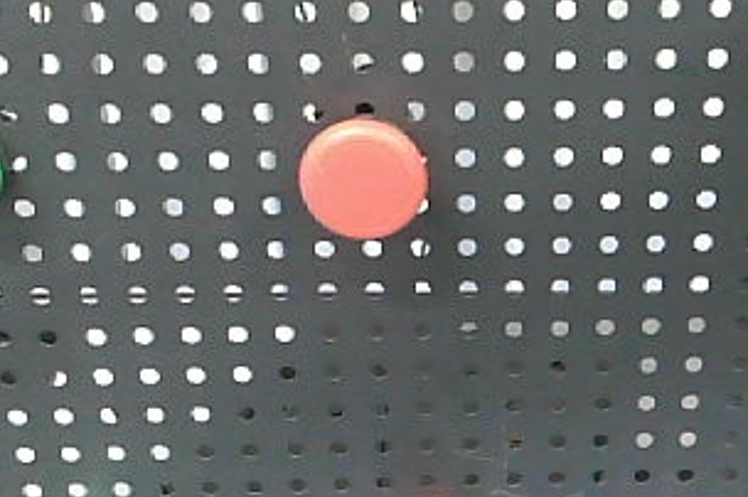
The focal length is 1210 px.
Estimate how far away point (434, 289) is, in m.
0.410
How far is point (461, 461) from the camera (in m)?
0.441
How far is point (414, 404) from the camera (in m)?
0.430
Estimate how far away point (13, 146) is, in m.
0.384
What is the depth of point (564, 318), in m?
0.416
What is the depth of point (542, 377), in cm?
42.8
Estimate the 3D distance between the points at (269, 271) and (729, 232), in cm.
15.4
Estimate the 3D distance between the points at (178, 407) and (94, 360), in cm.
3.2
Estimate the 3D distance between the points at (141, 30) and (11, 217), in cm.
8.0
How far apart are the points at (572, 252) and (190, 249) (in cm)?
12.6
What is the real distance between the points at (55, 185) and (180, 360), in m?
0.071
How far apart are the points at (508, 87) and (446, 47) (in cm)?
2.3
